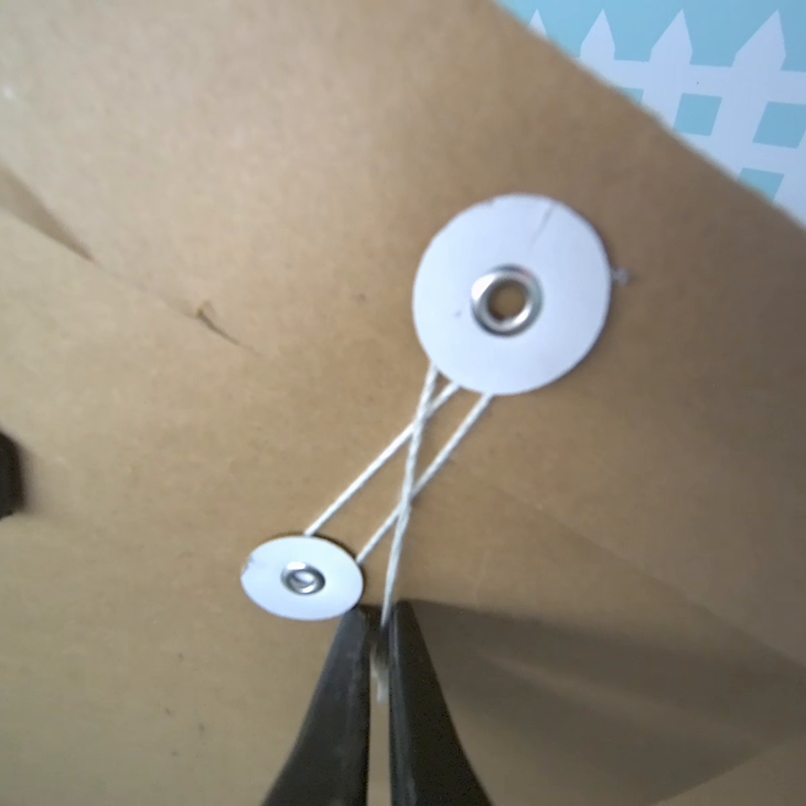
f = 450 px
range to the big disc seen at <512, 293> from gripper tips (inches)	2.9
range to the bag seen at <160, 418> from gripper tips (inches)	2.5
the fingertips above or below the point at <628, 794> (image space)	above
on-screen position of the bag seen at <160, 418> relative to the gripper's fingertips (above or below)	above
